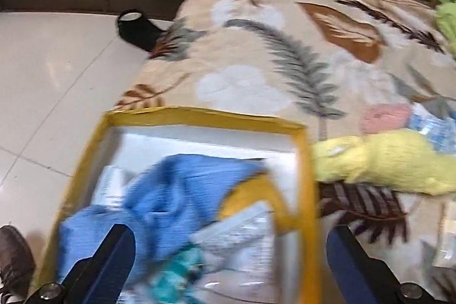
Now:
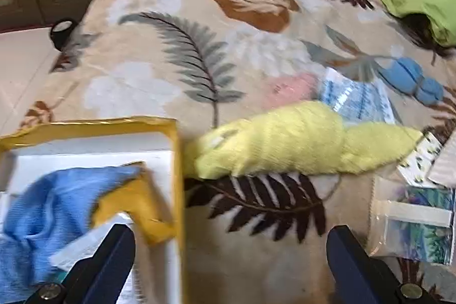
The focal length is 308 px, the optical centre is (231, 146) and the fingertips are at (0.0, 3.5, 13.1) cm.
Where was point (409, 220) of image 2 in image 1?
out of view
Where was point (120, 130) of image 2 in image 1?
[247, 126]
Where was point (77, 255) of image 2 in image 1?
[221, 236]
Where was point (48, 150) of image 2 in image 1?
[162, 133]
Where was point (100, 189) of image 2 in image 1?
[236, 177]
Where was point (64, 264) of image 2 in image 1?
[206, 243]
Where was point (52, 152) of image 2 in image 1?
[165, 136]
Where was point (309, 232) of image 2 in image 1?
[396, 239]
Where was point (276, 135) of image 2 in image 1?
[388, 153]
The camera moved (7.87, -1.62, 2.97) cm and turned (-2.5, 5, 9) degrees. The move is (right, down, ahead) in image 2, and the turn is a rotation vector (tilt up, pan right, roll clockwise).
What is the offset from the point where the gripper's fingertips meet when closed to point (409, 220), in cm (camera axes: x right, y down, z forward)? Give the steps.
Match in image 1: out of view, so can't triangulate
Depth by eye: about 22.0 cm
Right of the camera: about 14.8 cm
Down from the camera: about 6.1 cm
Offset = (right, down, depth) - fingertips = (14.8, 6.1, 22.0) - (0.0, 3.5, 13.1) = (14.8, 2.6, 8.9) cm
Between the fingers? no
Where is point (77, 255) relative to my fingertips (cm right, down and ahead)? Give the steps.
Match in image 1: (221, 236)
Lens distortion: too large to triangulate
Depth by eye: about 16.2 cm
Right of the camera: about -9.3 cm
Down from the camera: about 6.6 cm
Offset = (right, down, depth) - fingertips = (-9.3, 6.6, 16.2) - (0.0, 3.5, 13.1) = (-9.3, 3.1, 3.1) cm
Between the fingers? no
